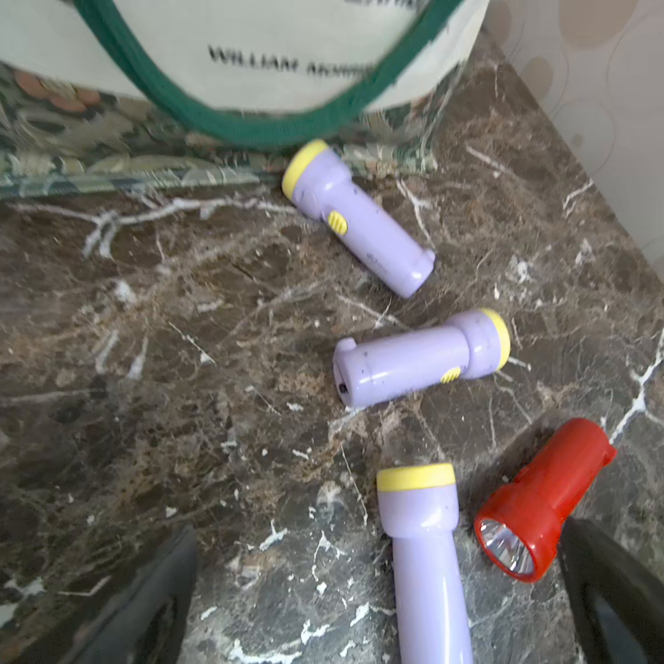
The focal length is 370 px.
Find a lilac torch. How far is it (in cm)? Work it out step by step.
Pixel: (388, 367)
Edge pixels: (415, 331), (428, 386)
Size in pixels = √((428 − 415)² + (386 − 331)²) = 57 px
Real size ≈ 3.4 cm
Depth = focal length × real size ÷ size in pixels = 370 × 3.4 ÷ 57 = 22.1 cm
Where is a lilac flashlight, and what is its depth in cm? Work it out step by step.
Pixel: (322, 190)
Edge pixels: (293, 157), (420, 285)
Size in pixels = √((420 − 293)² + (285 − 157)²) = 180 px
Real size ≈ 12.0 cm
Depth = focal length × real size ÷ size in pixels = 370 × 12.0 ÷ 180 = 24.7 cm
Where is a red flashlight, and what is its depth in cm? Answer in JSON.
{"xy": [528, 508], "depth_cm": 22.1}
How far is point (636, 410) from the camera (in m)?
0.35
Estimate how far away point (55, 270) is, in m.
0.21
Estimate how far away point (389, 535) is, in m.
0.20
